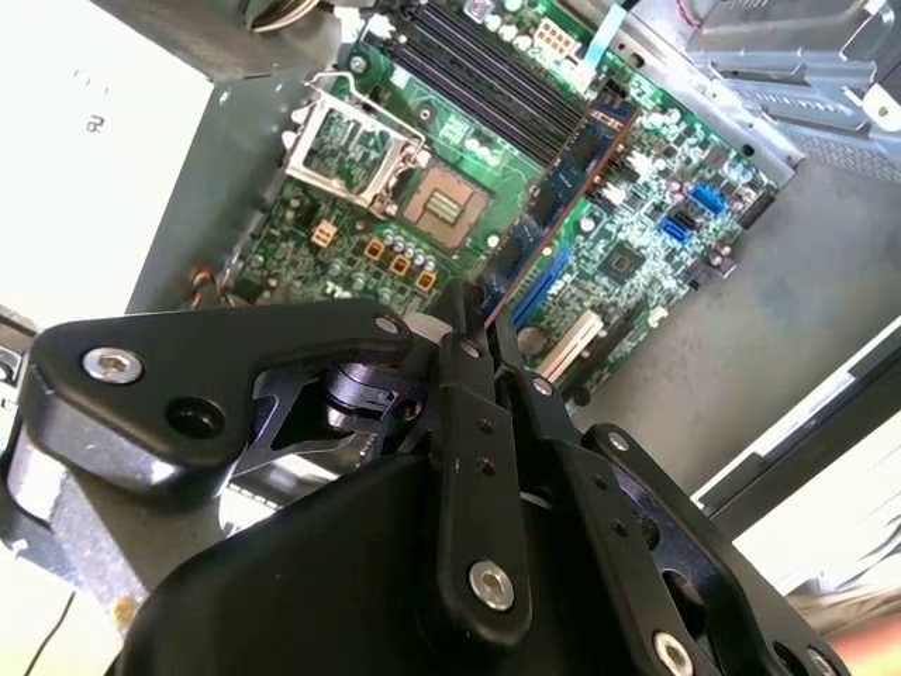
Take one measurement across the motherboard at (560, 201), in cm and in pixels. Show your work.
Physical size: about 26.1 cm
Endpoints: (292, 119), (732, 255)
Size in pixels = sqrt((732 - 292)^2 + (255 - 119)^2) = 461 px
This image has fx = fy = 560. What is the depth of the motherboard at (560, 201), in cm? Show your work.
Depth = focal length * physical size / size in pixels = 560 * 26.1 / 461 = 31.7 cm
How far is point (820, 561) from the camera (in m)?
0.718
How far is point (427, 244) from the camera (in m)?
0.341
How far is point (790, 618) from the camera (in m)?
0.087
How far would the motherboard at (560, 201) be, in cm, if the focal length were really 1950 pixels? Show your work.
Depth = focal length * physical size / size in pixels = 1950 * 26.1 / 461 = 110.4 cm
